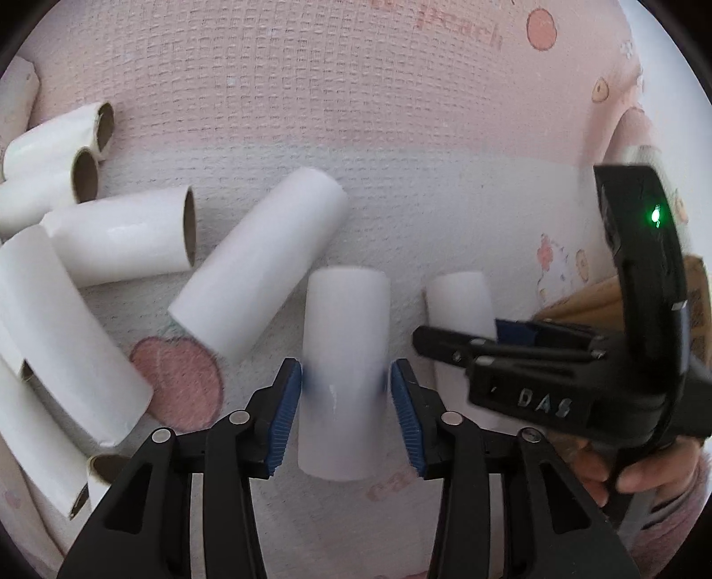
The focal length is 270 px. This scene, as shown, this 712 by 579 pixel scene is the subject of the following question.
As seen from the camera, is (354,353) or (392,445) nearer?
(354,353)

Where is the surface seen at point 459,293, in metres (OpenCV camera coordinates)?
(0.063, -0.003, 0.156)

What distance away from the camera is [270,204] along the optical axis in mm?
119

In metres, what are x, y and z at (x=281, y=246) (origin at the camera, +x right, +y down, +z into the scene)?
(-0.032, -0.023, 0.115)

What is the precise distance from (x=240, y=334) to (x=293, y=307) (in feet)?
0.17

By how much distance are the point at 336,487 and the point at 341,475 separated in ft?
0.20

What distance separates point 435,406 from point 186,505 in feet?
0.29

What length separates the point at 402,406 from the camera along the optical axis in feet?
0.32

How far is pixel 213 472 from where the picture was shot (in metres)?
0.05

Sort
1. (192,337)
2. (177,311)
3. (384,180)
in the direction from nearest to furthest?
(177,311)
(192,337)
(384,180)

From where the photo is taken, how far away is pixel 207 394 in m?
0.13

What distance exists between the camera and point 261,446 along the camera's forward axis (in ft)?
0.23

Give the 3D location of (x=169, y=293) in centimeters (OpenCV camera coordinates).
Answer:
(-10.5, -0.3, 13.0)

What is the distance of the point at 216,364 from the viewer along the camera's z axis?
13.6 cm

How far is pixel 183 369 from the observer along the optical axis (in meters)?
0.13

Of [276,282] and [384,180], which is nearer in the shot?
[276,282]

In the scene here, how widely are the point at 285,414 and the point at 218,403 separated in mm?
70

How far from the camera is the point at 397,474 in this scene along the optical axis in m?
0.17

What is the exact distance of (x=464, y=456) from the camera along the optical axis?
62 millimetres

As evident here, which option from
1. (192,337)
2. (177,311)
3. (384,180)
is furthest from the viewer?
(384,180)

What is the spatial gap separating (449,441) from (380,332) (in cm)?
6.4

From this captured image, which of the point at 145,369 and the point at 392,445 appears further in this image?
the point at 392,445

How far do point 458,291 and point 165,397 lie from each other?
7.17 inches
